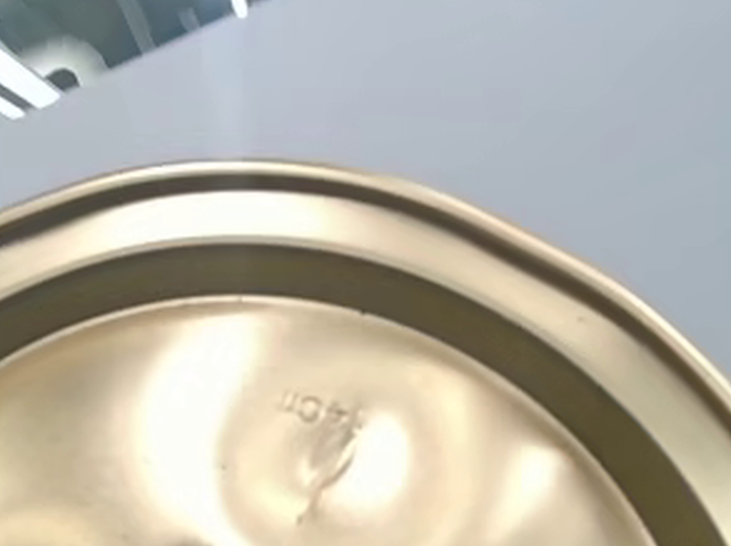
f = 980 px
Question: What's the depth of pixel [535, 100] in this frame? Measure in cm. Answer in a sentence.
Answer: It's 31.2 cm away.

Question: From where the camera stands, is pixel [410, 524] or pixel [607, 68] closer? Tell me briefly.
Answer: Should be pixel [410, 524].

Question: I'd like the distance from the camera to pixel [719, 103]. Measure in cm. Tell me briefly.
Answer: Depth: 30.5 cm.

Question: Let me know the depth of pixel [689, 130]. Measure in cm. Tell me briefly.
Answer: Close to 30.3 cm.

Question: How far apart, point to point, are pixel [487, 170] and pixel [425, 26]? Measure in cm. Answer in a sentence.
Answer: My estimate is 5.7 cm.

